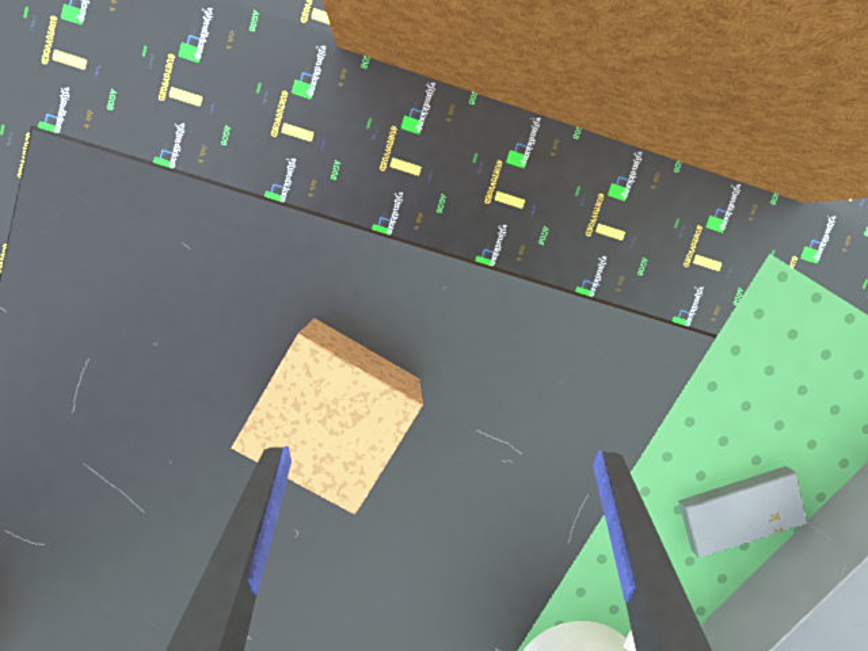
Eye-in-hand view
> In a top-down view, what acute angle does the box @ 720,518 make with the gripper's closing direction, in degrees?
18
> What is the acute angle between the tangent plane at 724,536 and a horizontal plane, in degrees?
0
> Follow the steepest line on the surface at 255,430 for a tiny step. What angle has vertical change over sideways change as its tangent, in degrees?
0
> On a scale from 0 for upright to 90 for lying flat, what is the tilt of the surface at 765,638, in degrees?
0
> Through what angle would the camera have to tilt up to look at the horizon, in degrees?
81
